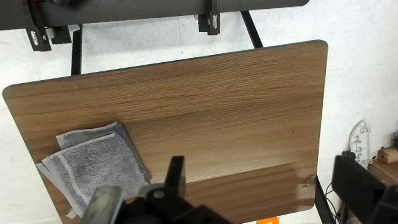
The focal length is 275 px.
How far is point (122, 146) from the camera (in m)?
0.532
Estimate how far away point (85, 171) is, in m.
0.540
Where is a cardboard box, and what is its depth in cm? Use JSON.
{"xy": [394, 170], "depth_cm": 135.5}
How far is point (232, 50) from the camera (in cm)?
113.3
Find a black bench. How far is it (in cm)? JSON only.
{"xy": [131, 13], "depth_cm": 43.3}
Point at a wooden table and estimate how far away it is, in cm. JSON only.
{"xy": [229, 113], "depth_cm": 57.0}
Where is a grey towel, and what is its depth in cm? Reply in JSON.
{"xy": [98, 161], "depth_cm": 53.9}
